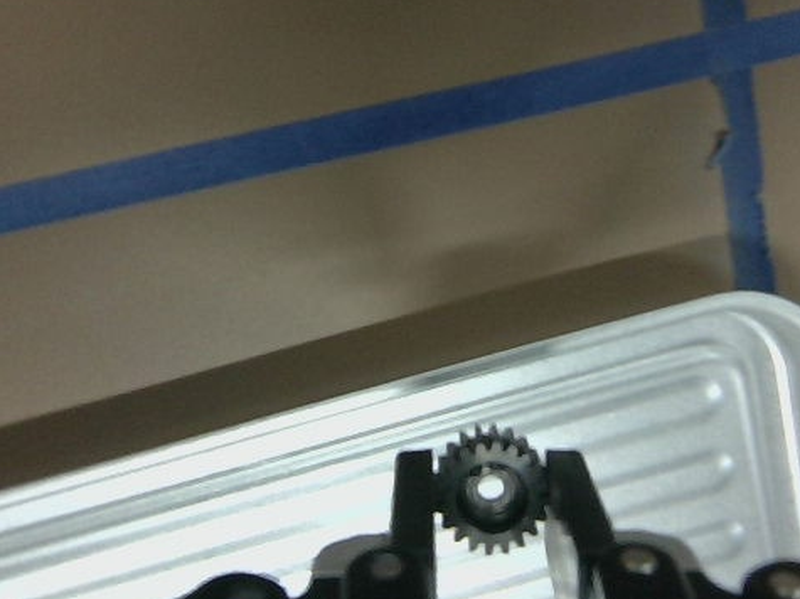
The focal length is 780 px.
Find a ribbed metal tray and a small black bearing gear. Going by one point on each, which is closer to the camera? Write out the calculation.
Ribbed metal tray: pixel (706, 409), depth ≈ 19.2 cm
Small black bearing gear: pixel (492, 482), depth ≈ 14.5 cm
Compare the depths: 14.5 < 19.2
Closer: small black bearing gear
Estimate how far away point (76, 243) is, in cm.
17.2
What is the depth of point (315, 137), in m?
0.172
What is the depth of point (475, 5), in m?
0.170
